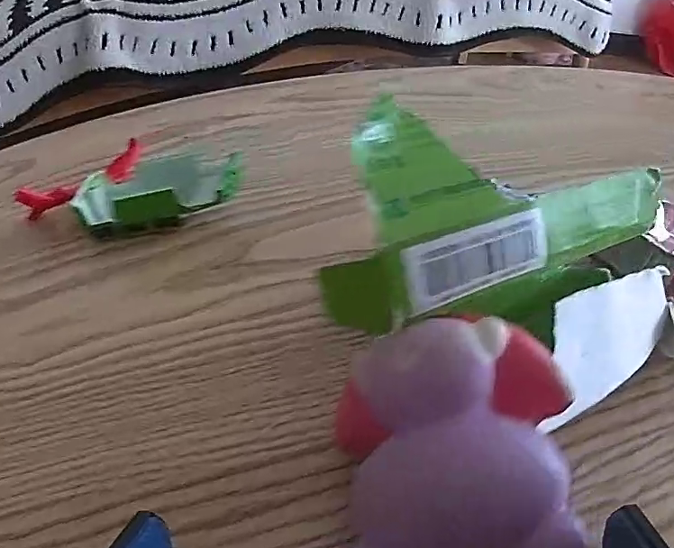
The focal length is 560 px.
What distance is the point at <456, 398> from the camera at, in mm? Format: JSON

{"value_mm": 122}

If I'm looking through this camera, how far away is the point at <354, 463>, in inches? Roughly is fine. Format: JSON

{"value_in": 6}

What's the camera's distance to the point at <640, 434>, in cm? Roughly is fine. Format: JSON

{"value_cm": 16}

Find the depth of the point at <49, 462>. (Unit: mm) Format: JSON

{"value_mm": 157}

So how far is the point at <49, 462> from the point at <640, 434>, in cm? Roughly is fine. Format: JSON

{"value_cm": 20}

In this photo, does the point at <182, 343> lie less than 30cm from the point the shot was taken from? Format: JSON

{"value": true}

